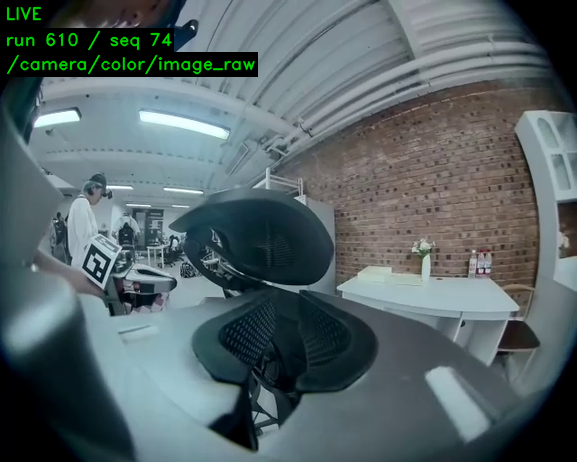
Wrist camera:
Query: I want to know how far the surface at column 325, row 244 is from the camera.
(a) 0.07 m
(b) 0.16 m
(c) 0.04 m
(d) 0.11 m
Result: (b)
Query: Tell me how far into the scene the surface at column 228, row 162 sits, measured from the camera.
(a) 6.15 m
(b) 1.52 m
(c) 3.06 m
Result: (c)
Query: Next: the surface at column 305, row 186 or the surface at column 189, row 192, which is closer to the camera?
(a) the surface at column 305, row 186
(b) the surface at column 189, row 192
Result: (a)
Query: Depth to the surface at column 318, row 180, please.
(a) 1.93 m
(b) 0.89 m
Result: (a)
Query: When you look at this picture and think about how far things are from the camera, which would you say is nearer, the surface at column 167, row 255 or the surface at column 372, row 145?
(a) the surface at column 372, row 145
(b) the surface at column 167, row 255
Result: (a)
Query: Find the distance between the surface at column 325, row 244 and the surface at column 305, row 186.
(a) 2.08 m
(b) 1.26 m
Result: (a)
